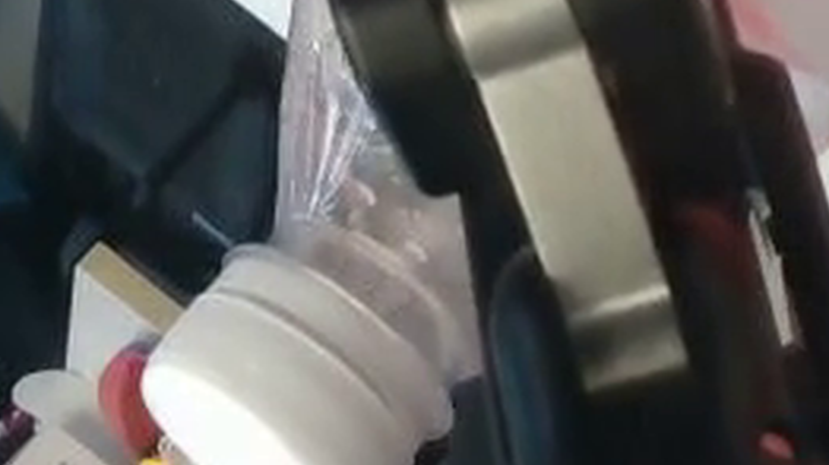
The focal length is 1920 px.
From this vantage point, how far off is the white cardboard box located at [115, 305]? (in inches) approximately 50.9in
